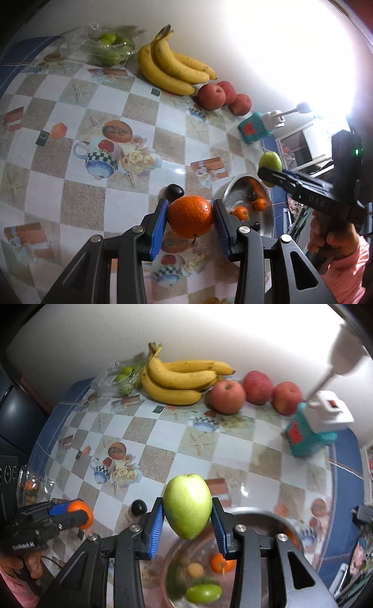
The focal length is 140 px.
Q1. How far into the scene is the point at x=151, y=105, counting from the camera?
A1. Roughly 26.4 centimetres

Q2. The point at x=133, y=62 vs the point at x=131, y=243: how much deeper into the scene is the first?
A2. Roughly 21.4 centimetres

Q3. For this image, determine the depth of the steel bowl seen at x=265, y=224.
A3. Roughly 35.4 centimetres

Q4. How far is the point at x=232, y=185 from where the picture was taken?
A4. Roughly 28.3 centimetres

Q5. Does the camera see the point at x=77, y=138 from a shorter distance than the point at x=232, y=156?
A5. Yep

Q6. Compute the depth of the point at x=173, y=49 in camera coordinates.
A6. Roughly 31.2 centimetres

